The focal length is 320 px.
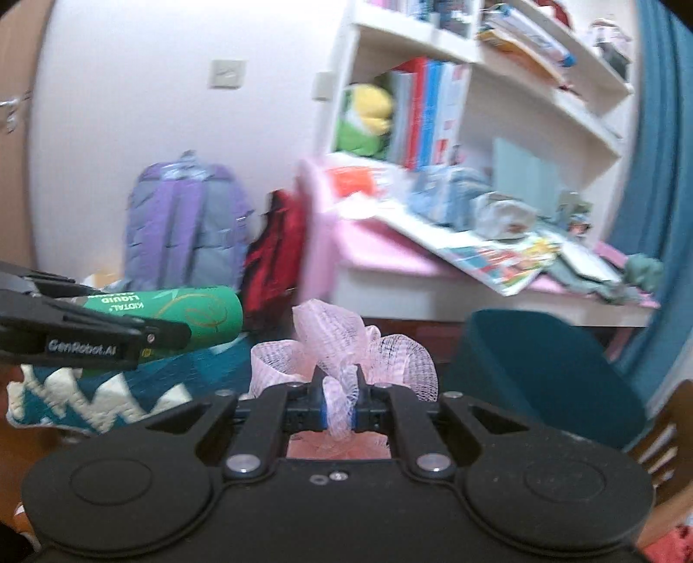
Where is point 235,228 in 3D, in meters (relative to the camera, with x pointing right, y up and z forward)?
(-0.270, 0.173, 0.787)

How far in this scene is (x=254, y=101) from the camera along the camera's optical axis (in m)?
0.752

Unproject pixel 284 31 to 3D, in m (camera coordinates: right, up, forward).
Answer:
(-0.155, 0.728, 0.662)

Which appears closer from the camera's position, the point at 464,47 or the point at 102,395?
the point at 102,395

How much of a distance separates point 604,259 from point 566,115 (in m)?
0.565

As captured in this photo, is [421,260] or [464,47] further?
[464,47]

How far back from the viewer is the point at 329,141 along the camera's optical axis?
2.175 ft

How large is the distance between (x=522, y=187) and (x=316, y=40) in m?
0.745

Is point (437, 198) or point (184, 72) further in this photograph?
point (184, 72)

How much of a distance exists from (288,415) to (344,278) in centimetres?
34.4

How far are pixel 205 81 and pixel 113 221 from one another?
0.511 metres

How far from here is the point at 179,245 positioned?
2.374 feet

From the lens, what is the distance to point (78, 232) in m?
0.800

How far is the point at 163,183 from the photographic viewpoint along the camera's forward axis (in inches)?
27.81

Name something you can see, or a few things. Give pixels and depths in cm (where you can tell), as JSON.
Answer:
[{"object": "dark teal bin", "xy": [545, 373], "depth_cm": 39.2}, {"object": "pink desk", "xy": [389, 264], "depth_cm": 41.3}, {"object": "pink mesh", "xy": [346, 347]}]

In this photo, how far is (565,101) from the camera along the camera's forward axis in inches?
26.67

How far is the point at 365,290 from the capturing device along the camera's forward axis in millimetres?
437

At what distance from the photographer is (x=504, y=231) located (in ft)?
1.762
